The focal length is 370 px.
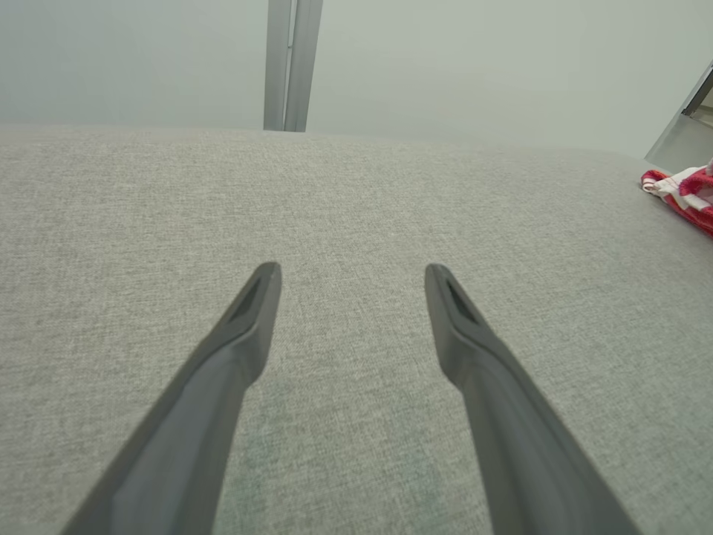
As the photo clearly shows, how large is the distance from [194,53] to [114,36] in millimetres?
103

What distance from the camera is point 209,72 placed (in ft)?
1.708

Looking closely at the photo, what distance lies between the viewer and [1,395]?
0.356 feet

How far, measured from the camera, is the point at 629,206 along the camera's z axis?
0.338 meters

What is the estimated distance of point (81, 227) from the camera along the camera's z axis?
0.169 metres

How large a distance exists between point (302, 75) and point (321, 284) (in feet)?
1.684

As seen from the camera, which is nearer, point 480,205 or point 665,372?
point 665,372

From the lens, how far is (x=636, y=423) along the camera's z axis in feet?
0.520

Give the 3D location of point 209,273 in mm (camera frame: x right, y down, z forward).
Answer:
(-68, 2, 163)

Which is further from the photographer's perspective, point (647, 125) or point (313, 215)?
point (647, 125)

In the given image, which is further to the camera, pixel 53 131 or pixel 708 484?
pixel 53 131

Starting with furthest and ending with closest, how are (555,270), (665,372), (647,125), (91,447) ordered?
(647,125) → (555,270) → (665,372) → (91,447)

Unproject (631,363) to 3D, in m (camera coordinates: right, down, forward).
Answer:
(0.137, 0.048, 0.183)

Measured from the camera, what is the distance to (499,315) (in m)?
0.186

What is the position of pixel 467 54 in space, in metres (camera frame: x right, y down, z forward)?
(0.198, -0.380, 0.632)

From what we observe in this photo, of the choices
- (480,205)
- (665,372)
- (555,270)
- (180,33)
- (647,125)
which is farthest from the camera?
(647,125)

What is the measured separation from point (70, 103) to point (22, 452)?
1.895ft

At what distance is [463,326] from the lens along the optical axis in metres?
0.081

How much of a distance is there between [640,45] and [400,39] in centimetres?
54.6

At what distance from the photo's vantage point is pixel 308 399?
13.2 cm

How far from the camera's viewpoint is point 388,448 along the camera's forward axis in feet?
0.415

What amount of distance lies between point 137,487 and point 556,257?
9.78 inches

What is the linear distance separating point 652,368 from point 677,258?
148 millimetres
